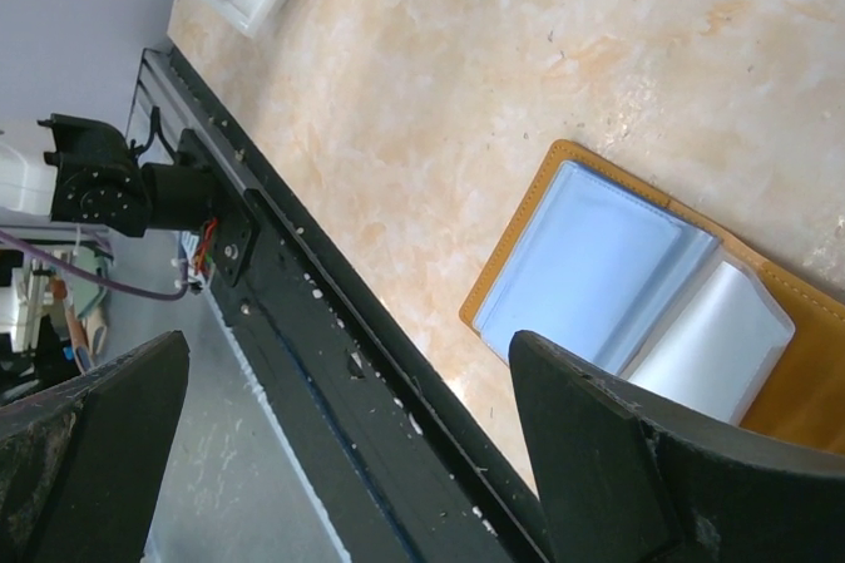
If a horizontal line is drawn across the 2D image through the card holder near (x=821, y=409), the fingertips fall above it.
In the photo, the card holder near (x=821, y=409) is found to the right of the gripper.
